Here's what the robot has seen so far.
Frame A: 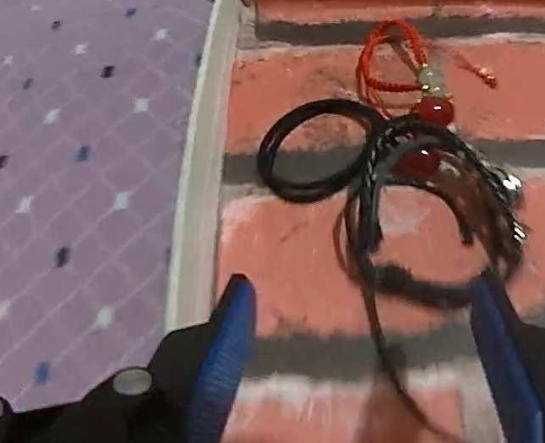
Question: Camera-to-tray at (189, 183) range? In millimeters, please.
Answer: Its depth is about 180 mm.

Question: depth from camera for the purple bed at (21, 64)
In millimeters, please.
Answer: It's roughly 279 mm from the lens.

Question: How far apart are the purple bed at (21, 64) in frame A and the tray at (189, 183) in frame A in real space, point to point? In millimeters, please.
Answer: Close to 177 mm.

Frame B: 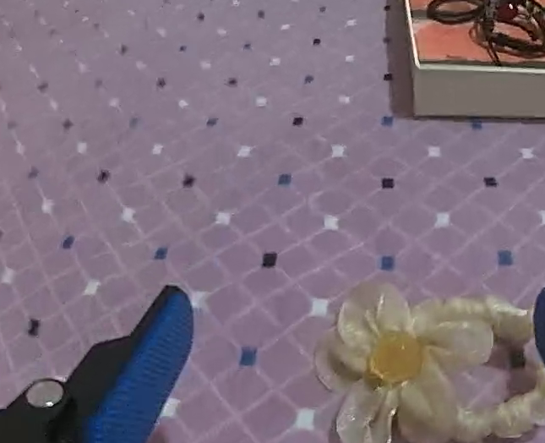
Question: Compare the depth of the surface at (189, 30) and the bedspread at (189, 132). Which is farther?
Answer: The farther one is the surface at (189, 30).

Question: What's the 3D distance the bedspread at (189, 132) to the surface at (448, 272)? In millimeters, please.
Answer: Around 178 mm.

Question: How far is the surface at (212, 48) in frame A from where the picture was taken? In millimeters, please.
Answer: Maybe 211 mm.

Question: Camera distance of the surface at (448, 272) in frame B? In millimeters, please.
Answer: Roughly 222 mm from the viewpoint.

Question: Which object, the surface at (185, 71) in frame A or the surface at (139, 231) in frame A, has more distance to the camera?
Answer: The surface at (185, 71) in frame A, I'd say.

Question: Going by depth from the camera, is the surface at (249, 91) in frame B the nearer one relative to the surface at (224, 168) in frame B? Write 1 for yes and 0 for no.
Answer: 0

